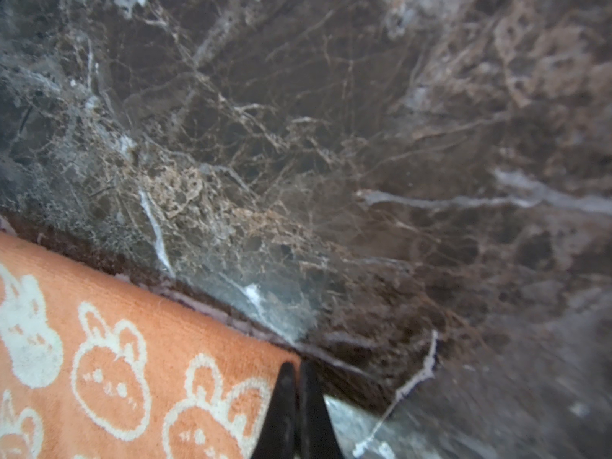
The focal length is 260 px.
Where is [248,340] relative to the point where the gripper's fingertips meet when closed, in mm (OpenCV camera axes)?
(-18, -9, 7)

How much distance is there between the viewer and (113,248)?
0.12m

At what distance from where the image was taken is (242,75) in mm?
91

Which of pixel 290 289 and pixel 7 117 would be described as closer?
pixel 290 289

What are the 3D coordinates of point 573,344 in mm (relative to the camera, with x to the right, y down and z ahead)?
(75, 30, 75)

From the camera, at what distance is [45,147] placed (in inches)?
4.79

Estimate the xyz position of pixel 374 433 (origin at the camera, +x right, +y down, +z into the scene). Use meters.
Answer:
(0.025, 0.069, 0.093)

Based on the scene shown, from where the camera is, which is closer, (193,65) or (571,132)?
(571,132)

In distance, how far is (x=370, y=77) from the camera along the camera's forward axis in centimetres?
8.0

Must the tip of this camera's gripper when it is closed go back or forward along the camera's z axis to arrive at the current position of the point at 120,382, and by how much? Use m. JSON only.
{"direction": "forward", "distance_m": 0.022}

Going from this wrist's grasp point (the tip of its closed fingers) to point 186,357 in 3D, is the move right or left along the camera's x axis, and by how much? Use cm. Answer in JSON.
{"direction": "left", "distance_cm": 4.5}

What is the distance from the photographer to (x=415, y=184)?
0.263ft

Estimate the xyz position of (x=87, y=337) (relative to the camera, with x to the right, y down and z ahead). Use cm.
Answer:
(-10.5, 4.8, 11.8)

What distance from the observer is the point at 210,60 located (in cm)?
9.3

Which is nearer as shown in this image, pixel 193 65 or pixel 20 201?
pixel 193 65

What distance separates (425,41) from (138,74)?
0.350 feet

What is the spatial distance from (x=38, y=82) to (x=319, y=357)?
0.17 m

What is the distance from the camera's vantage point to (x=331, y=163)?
3.39 inches

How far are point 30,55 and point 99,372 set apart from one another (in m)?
0.15

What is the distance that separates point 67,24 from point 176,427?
0.17 meters

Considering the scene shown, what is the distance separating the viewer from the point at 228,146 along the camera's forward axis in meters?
0.10

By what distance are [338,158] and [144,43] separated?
9.0cm

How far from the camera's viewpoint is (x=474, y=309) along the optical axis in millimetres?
80

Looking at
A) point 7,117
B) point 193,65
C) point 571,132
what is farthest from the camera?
point 7,117

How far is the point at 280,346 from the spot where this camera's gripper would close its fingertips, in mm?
11

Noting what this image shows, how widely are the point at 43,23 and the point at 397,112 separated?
0.529 ft

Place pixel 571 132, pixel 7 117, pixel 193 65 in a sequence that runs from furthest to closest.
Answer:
pixel 7 117 > pixel 193 65 > pixel 571 132
